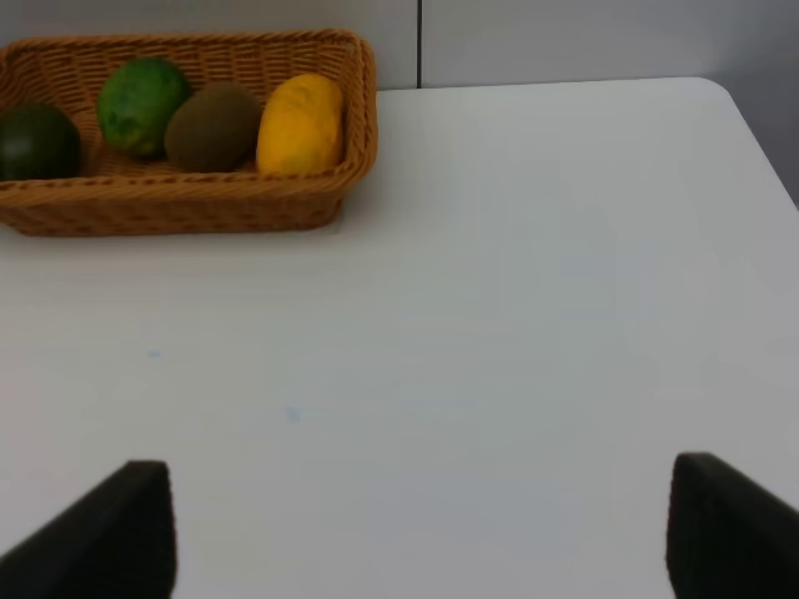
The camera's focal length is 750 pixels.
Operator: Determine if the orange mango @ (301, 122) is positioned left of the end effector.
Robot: Yes.
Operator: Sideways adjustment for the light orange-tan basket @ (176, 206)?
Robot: 15.0 cm to the left.
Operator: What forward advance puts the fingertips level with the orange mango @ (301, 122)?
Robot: 42.6 cm.
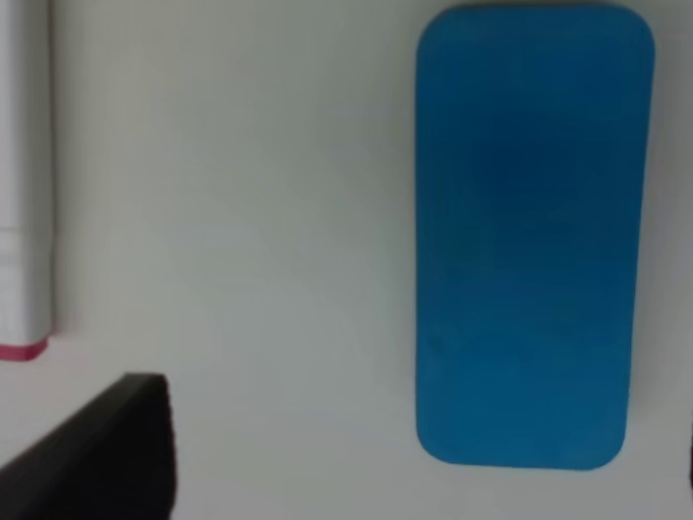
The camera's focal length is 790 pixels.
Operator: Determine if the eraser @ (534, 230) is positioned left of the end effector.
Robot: No.
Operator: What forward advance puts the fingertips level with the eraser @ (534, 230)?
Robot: 6.2 cm.
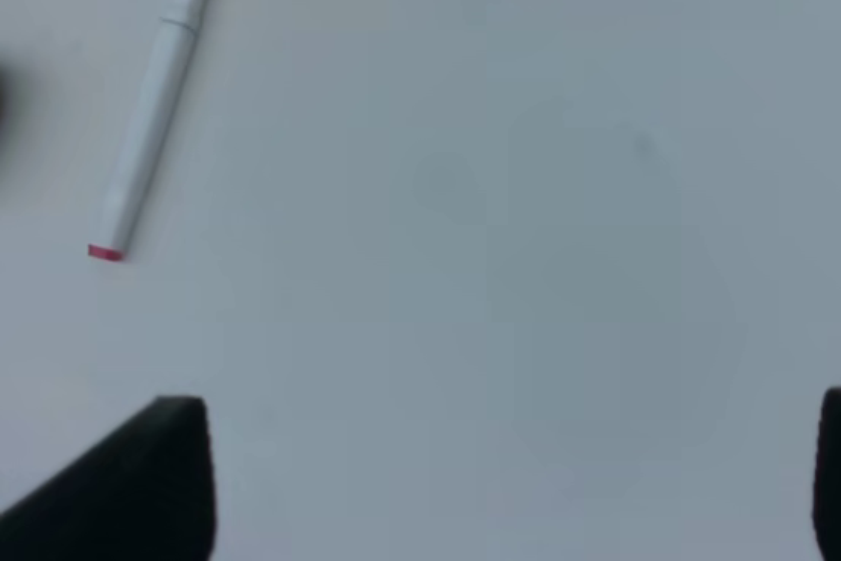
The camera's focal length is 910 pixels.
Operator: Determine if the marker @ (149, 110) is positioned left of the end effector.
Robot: Yes.
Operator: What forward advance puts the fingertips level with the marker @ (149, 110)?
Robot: 32.1 cm.
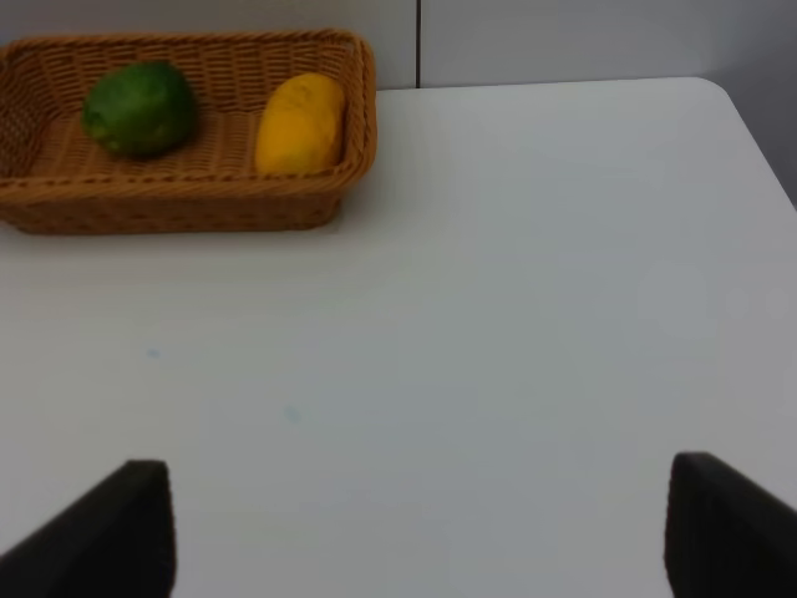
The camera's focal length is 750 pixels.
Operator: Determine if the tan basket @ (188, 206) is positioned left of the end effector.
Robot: Yes.
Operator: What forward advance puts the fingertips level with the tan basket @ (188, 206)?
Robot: 38.9 cm.
